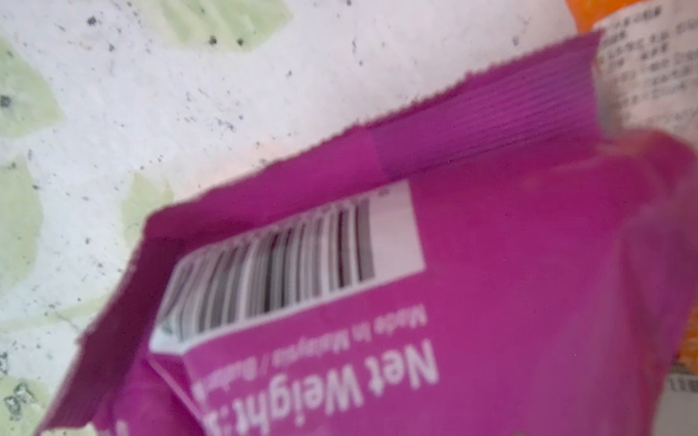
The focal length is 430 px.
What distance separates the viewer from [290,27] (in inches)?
5.26

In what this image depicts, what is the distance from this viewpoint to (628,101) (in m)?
0.09

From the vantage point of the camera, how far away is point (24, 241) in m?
0.15

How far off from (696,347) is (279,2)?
13.3cm

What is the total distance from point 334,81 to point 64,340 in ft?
0.36

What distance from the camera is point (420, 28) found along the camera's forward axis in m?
0.13

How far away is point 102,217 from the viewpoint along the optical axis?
143 millimetres

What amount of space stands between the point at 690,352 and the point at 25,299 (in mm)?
182

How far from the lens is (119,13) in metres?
0.14

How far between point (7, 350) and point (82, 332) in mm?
24

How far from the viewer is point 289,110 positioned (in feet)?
0.44

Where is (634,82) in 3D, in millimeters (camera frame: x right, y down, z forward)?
(60, -26, 86)

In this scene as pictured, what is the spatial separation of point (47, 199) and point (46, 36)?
0.04 meters

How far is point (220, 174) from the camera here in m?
0.14

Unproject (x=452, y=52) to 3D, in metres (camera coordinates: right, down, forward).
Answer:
(0.030, -0.043, 0.127)

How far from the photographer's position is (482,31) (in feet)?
0.41

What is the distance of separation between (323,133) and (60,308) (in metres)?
0.10

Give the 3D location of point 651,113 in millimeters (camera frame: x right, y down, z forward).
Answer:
(62, -20, 82)
